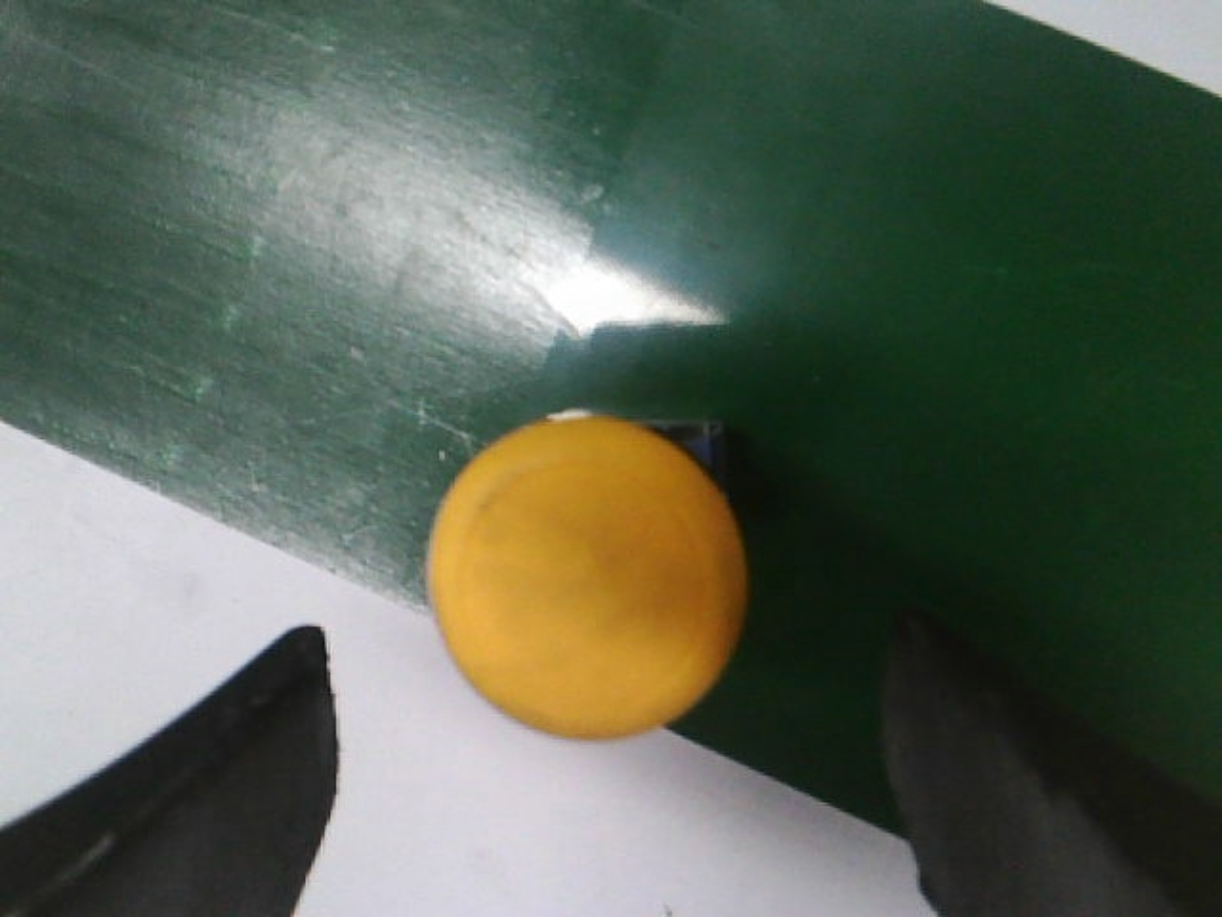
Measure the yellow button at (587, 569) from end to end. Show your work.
Physical size ≈ 4.1 cm
Opposite edges: (587, 417), (587, 736)
Size in pixels = 736 − 417 = 319 px
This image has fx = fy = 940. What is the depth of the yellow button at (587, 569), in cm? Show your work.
Depth = focal length × physical size ÷ size in pixels = 940 × 4.1 ÷ 319 = 12.1 cm
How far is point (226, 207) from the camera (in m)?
0.19
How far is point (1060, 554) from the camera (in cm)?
17.7
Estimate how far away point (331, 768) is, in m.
0.11
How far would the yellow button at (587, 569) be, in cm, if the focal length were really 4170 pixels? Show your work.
Depth = focal length × physical size ÷ size in pixels = 4170 × 4.1 ÷ 319 = 53.6 cm
